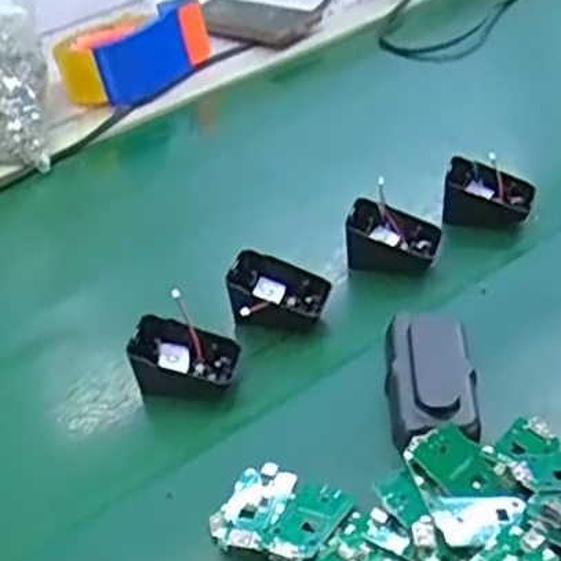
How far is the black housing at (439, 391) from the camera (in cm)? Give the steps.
Edges: (402, 312), (402, 452)
Physical size: about 8.6 cm
Apparent size = 452 - 312 = 140 px
Focal length: about 850 px
Distance = focal length * physical size / apparent size = 850 * 8.6 / 140 = 52.2 cm
